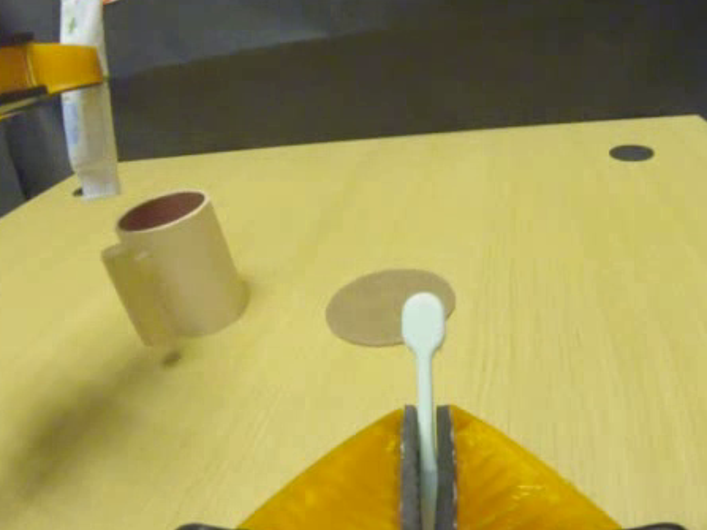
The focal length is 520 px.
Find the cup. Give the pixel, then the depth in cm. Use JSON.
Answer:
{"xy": [174, 282], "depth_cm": 35.4}

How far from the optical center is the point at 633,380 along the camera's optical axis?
25.0 cm

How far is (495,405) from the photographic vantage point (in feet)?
0.873

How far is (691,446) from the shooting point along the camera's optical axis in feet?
0.652

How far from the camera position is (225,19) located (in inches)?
28.60

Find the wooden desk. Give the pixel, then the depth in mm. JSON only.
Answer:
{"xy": [622, 344], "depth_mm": 278}

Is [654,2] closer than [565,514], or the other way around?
[565,514]

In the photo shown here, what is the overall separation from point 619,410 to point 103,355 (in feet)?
1.213

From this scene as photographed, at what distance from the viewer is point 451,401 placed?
0.278 m

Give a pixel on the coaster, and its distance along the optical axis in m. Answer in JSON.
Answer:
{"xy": [380, 307], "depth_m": 0.373}

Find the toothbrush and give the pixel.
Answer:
[423, 359]

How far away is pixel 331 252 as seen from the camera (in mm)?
463

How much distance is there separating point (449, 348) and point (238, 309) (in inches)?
6.78

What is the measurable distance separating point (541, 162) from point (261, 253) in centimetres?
34.1

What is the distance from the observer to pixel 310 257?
46.1 cm

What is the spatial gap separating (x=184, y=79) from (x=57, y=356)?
2.015 feet

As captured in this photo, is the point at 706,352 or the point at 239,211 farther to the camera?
the point at 239,211

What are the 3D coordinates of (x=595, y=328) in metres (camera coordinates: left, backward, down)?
(-0.151, -0.297, 0.051)

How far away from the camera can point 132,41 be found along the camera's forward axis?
31.77 inches

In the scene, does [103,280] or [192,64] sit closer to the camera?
[103,280]

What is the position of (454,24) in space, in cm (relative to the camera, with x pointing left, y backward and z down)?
(-13.2, -61.6, -37.4)
